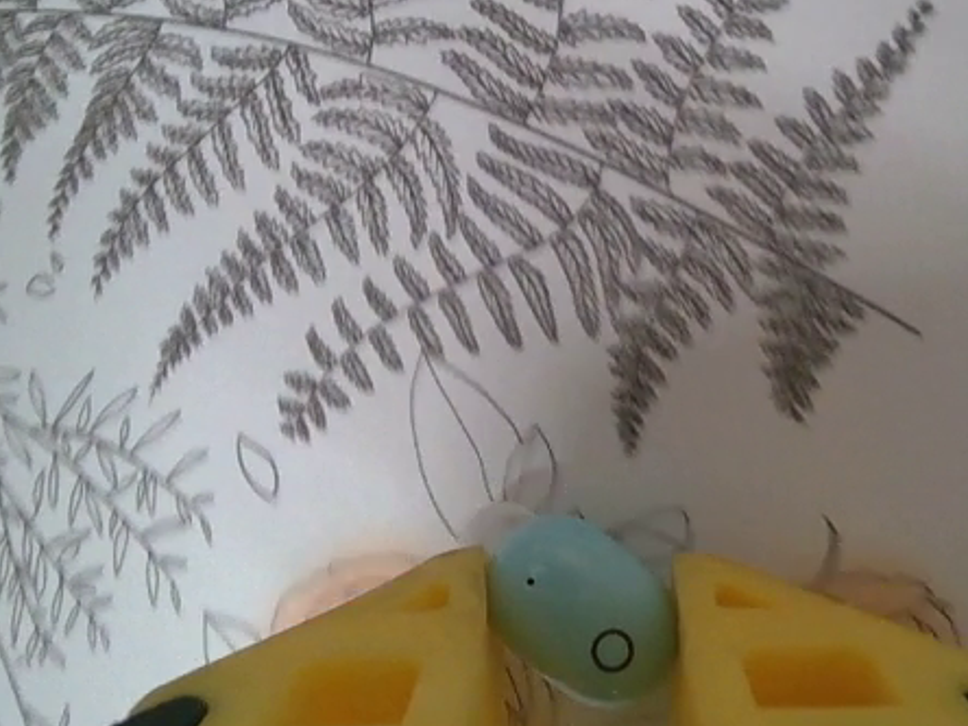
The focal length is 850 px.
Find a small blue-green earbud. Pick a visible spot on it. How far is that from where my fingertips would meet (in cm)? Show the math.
Where the fingertips would meet: at (584, 598), depth ≈ 9.3 cm
Small blue-green earbud: at (578, 607), depth ≈ 8.7 cm
Forward = object depth - fingertip depth = 8.7 - 9.3 = -0.6 cm
Right of the fingertips ≈ -0.1 cm
Down from the fingertips ≈ -0.2 cm
Distance = √(forward² + right² + down²) = √((-0.6)² + (-0.1)² + (-0.2)²) = 0.6 cm
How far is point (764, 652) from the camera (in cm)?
7.1
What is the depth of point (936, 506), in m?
0.090
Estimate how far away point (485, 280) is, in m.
0.107
